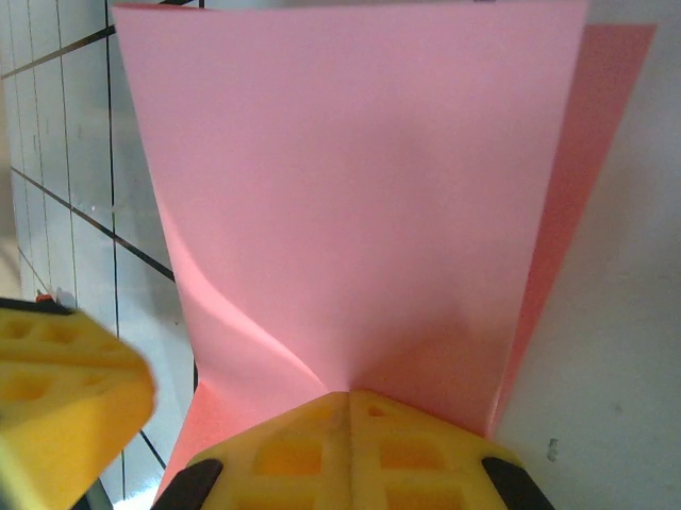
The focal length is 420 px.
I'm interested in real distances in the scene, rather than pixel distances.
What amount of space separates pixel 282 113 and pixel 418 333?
0.164 ft

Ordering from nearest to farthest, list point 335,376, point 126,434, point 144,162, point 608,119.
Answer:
1. point 608,119
2. point 335,376
3. point 126,434
4. point 144,162

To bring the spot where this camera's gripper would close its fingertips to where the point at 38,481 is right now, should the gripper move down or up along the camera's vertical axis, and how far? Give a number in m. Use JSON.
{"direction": "down", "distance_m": 0.019}

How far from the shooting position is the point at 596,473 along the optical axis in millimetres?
62

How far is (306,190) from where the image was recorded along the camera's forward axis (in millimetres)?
85

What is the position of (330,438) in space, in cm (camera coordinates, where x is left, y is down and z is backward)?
(0.2, 3.0, -7.0)

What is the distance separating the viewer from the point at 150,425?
0.697ft

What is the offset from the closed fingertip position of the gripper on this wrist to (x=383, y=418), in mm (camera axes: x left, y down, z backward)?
(-6, -5, 16)

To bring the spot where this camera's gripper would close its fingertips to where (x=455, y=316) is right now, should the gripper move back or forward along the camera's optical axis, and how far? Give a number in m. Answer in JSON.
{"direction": "back", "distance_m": 0.022}

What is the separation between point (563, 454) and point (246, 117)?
86 mm

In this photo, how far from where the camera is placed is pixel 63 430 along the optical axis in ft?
0.336

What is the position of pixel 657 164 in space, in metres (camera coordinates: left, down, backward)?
(-0.040, -0.012, -0.053)

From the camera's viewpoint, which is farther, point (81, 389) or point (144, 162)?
point (144, 162)

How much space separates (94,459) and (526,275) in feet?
0.383

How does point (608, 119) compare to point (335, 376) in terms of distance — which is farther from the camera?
point (335, 376)

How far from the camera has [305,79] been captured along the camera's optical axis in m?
0.077

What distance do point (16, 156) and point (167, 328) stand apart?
42.6 centimetres

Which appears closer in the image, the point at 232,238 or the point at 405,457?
the point at 405,457

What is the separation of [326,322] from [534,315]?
0.141 feet

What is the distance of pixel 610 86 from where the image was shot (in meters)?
0.055

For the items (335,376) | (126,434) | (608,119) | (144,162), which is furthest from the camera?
(144,162)

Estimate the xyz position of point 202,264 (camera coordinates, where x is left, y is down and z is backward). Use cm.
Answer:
(3.8, 0.1, -11.7)

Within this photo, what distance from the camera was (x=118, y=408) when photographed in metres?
0.114

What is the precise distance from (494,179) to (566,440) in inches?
1.64

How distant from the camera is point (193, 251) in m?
0.118

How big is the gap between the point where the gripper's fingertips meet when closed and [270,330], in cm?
2.9

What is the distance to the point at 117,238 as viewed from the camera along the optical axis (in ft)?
0.722
